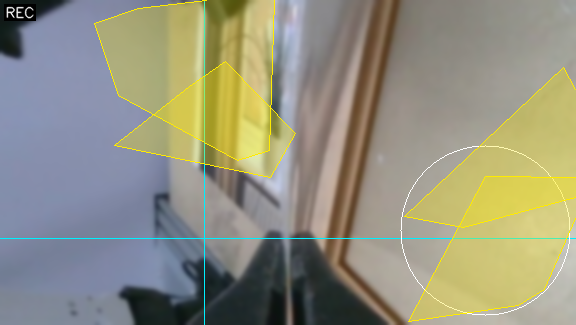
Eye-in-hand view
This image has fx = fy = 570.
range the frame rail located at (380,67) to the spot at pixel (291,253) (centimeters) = 31
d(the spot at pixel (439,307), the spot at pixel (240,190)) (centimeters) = 31
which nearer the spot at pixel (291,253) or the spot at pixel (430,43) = spot at pixel (291,253)
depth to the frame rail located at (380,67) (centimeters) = 41
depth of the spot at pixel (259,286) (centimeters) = 10
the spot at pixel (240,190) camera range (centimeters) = 65
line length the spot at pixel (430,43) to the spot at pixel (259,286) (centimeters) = 30
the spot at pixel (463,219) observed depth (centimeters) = 36
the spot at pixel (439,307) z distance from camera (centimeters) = 39
